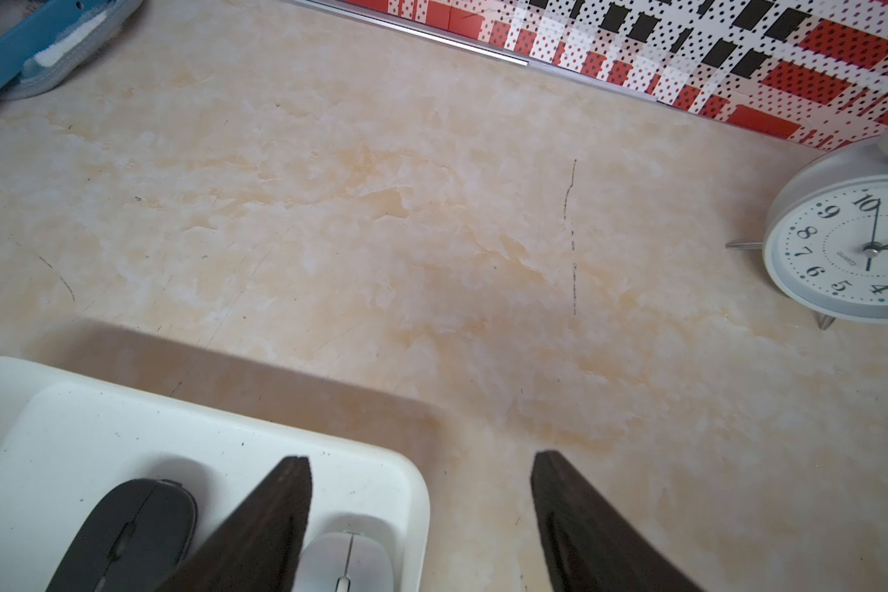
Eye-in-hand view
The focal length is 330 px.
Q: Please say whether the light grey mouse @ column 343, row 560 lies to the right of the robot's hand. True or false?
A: false
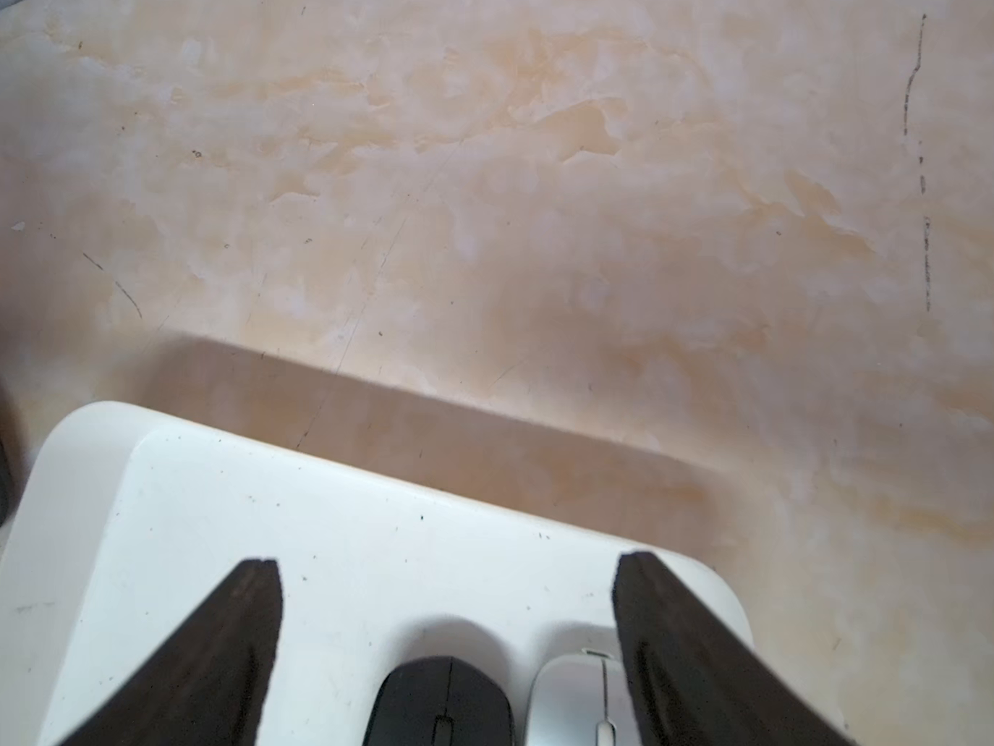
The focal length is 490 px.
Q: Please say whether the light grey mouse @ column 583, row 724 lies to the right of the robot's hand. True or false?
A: true
